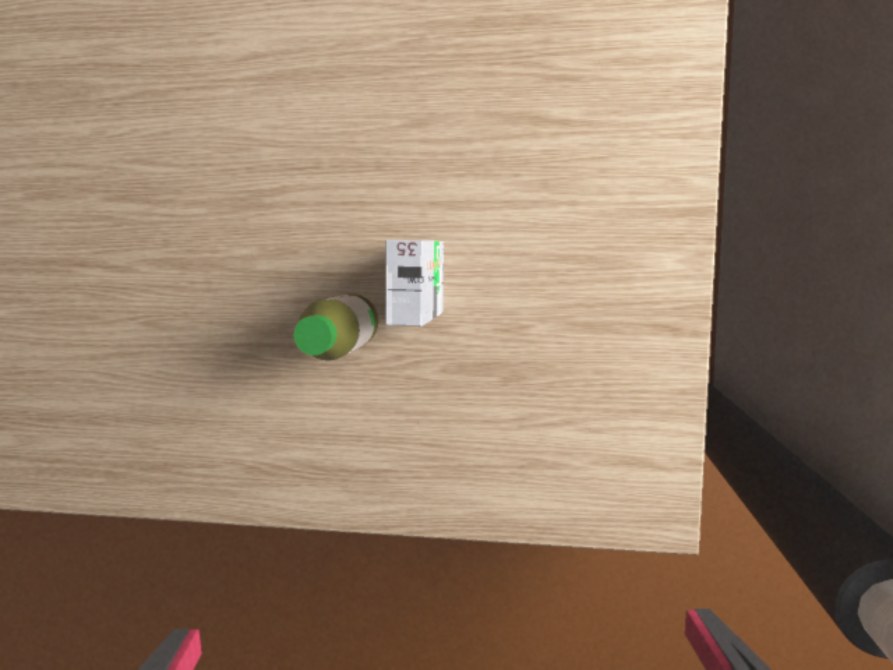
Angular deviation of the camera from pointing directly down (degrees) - 12°
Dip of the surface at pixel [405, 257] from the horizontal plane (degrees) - 0°
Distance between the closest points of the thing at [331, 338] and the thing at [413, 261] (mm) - 33 mm
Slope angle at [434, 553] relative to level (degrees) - 0°
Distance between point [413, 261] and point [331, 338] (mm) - 87 mm
